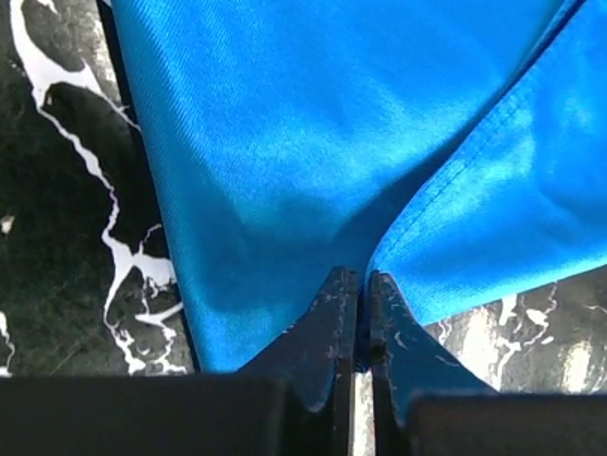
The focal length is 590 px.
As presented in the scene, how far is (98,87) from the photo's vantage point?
0.121 m

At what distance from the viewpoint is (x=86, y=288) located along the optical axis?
0.134 meters

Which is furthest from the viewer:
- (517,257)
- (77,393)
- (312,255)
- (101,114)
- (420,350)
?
(517,257)

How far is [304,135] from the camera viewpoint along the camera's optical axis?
5.36 inches

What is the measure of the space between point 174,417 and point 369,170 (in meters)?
0.117

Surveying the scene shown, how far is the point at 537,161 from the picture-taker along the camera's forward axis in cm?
17.5

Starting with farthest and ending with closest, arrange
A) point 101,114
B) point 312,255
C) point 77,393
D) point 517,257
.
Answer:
1. point 517,257
2. point 312,255
3. point 101,114
4. point 77,393

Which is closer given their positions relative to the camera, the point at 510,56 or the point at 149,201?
the point at 149,201

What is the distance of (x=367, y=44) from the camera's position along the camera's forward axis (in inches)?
5.38

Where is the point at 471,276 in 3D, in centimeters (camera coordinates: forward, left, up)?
(17.1, -5.0, -1.5)

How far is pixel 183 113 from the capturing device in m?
0.124

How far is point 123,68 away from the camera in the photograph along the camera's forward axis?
0.399 ft

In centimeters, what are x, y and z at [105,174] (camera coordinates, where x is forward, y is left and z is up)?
(12.8, 4.1, 1.1)

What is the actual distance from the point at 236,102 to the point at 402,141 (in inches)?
1.80

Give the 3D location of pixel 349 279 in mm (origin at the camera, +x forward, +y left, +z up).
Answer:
(137, -11, -12)

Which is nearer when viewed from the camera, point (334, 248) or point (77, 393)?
point (77, 393)

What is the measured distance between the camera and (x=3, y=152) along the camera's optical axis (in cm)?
11.8

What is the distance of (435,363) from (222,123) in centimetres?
7.0

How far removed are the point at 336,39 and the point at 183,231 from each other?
0.182 ft

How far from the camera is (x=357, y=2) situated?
13.3 centimetres

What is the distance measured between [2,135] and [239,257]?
0.177 feet
